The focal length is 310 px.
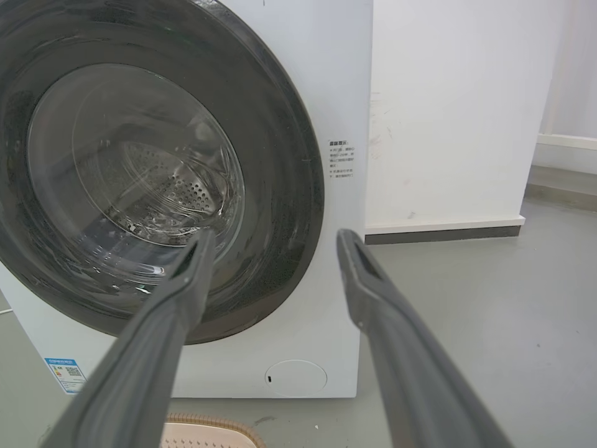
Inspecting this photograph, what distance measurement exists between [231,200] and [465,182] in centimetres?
74.3

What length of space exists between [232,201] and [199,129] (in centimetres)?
10.2

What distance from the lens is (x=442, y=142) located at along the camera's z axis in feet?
2.784

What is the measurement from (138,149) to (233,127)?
179mm

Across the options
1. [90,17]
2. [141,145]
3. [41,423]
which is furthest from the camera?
[41,423]

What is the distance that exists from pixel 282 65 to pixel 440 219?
0.814m

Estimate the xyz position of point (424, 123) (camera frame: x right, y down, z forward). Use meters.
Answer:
(0.324, -0.261, 0.826)

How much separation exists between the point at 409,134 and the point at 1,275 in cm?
91.8

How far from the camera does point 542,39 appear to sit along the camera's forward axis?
72.2cm

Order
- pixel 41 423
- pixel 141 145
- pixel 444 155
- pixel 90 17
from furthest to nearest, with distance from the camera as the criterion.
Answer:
pixel 444 155, pixel 41 423, pixel 141 145, pixel 90 17

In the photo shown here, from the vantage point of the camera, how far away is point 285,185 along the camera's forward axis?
1.116 ft

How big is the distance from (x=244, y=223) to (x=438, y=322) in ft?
1.908

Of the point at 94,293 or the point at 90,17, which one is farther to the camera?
the point at 94,293

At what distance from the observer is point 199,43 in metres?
0.285

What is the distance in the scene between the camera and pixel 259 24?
0.282m

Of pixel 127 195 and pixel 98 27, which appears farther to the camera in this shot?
pixel 127 195

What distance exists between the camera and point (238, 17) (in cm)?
27.3

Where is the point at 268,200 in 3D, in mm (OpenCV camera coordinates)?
(-35, -28, 354)

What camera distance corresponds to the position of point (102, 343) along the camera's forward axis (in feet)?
1.749

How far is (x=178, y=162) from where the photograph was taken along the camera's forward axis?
1.368ft

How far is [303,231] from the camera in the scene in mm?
359

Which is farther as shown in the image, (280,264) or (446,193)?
(446,193)

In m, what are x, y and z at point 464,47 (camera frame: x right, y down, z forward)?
(0.385, -0.412, 0.739)
